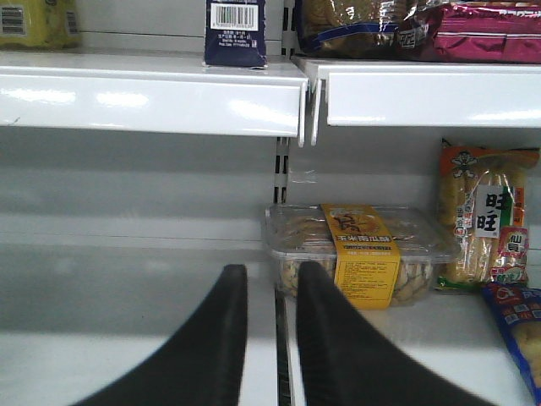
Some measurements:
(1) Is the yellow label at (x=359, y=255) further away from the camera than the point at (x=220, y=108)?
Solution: Yes
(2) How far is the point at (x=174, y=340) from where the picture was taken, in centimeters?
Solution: 7.8
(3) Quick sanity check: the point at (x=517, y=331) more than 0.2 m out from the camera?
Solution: Yes
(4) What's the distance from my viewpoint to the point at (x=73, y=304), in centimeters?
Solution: 52.6
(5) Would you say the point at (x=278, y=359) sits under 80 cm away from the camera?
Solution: Yes
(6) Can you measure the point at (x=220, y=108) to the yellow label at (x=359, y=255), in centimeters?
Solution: 30.4
